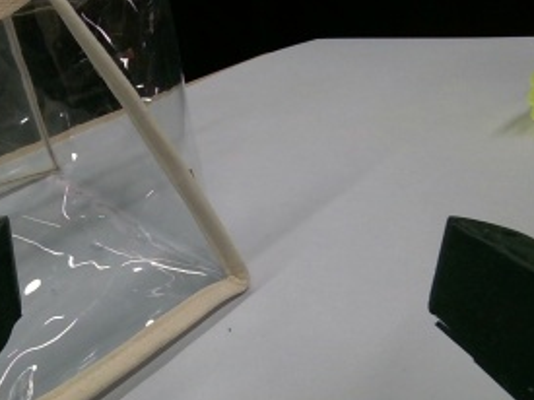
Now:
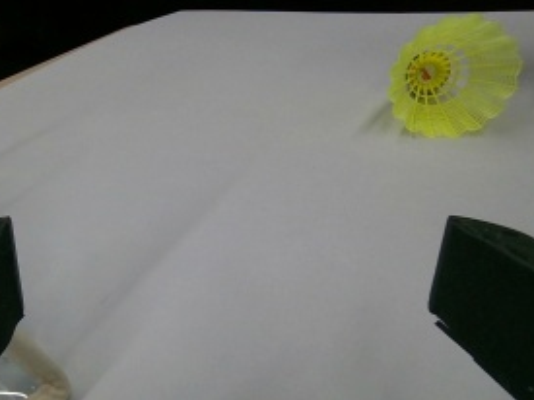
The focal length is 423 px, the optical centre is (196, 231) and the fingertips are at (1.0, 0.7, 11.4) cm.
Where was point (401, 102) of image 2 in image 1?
out of view
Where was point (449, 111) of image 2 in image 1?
out of view
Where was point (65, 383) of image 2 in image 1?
[247, 275]
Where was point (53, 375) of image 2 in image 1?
[239, 268]
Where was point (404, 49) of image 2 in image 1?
out of view
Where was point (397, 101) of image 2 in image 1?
out of view
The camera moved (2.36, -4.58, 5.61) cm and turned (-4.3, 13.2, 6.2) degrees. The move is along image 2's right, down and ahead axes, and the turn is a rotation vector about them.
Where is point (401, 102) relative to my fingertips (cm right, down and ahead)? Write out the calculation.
Match in image 1: out of view, so can't triangulate
Estimated depth ≈ 25.4 cm
Right of the camera = (x − centre x) × depth ÷ focal length = (401 − 196) × 25.4 ÷ 423 = 12.3 cm
Down from the camera = (y − centre y) × depth ÷ focal length = (102 − 231) × 25.4 ÷ 423 = -7.7 cm
From the fingertips = (right, down, depth) − fingertips = (12.3, -7.7, 25.4) − (1.0, 0.7, 11.4) = (11.3, -8.4, 14.0) cm
Is that point where the fingertips would close? no
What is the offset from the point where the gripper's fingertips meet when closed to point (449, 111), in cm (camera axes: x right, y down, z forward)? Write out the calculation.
Match in image 1: out of view, so can't triangulate
Estimated depth ≈ 25.3 cm
Right of the camera ≈ 15.3 cm
Down from the camera ≈ -7.2 cm
From the fingertips = (right, down, depth) − fingertips = (15.3, -7.2, 25.3) − (1.0, 0.7, 11.4) = (14.3, -7.9, 13.9) cm
Is that point where the fingertips would close? no
